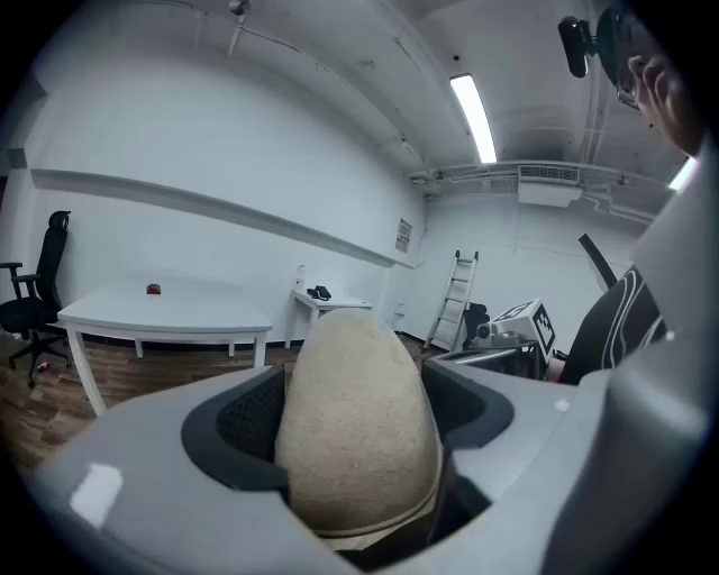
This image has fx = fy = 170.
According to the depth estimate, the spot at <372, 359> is 0.08 m from the camera.
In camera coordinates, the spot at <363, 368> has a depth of 0.07 m.
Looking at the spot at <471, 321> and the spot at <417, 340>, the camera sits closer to the spot at <471, 321>.
